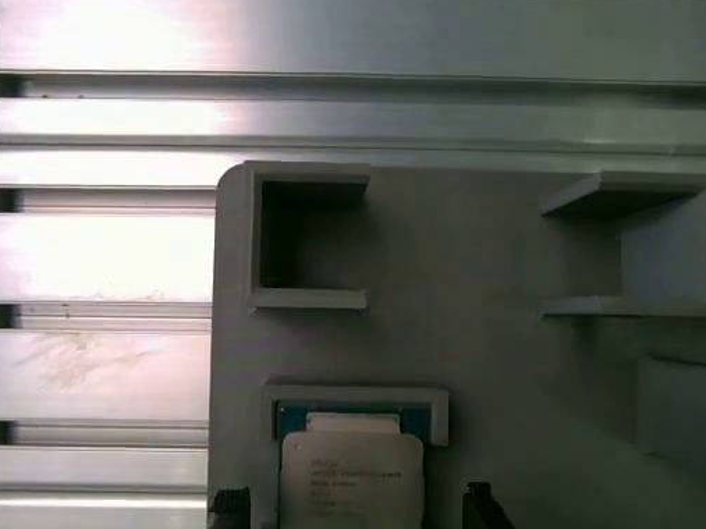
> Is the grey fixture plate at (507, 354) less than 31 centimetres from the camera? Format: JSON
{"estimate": true}
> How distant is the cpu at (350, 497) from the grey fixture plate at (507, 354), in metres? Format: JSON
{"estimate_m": 0.069}
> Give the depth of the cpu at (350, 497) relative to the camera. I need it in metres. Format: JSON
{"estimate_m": 0.164}
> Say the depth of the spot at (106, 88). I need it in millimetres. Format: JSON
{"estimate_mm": 191}
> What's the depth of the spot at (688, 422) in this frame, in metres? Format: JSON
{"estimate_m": 0.164}
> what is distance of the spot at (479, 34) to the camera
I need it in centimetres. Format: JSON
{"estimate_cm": 19.9}
